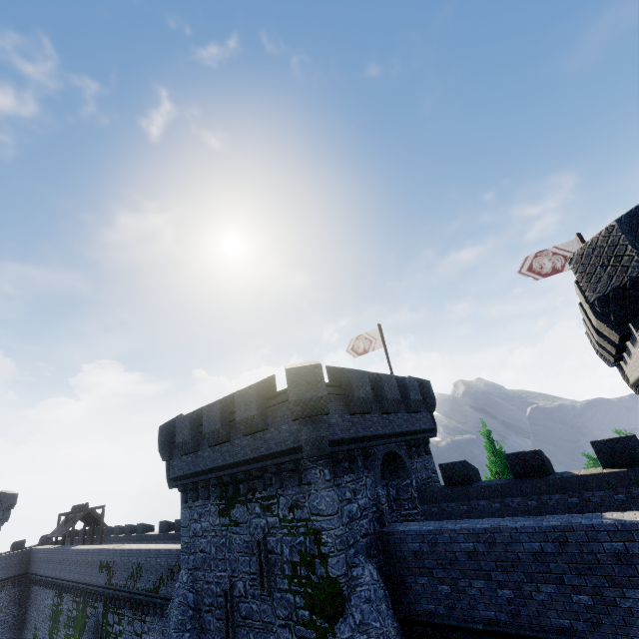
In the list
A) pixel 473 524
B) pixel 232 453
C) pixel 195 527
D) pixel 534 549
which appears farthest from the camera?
pixel 195 527

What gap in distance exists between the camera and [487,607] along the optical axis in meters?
9.53

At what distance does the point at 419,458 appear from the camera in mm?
16734

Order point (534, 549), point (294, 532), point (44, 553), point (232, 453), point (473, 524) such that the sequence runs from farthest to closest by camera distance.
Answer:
point (44, 553), point (232, 453), point (294, 532), point (473, 524), point (534, 549)

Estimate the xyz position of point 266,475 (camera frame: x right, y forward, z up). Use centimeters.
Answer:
(-213, 1274, -623)

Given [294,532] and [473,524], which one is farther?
[294,532]

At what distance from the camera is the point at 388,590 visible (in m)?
11.3

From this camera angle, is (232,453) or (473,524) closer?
(473,524)

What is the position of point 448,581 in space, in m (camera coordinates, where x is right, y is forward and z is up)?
(4.18, 10.32, -8.47)

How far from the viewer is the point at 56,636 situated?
31.2 m

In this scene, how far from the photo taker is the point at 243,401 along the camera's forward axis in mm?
13031

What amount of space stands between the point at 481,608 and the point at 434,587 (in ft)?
4.68

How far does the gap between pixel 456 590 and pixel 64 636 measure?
40.5 metres

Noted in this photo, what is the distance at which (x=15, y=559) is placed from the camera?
3991cm

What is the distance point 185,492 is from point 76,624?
89.7 feet

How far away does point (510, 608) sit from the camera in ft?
30.1

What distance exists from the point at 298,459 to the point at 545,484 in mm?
9384

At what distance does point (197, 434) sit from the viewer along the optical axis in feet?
50.8

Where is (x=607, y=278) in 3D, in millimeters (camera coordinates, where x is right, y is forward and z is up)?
(6040, 6699, 869)

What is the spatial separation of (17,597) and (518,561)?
5879 cm

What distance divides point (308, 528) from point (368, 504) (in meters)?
2.71

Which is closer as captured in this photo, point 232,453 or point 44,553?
point 232,453

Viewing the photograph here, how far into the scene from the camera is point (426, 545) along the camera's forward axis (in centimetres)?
1096
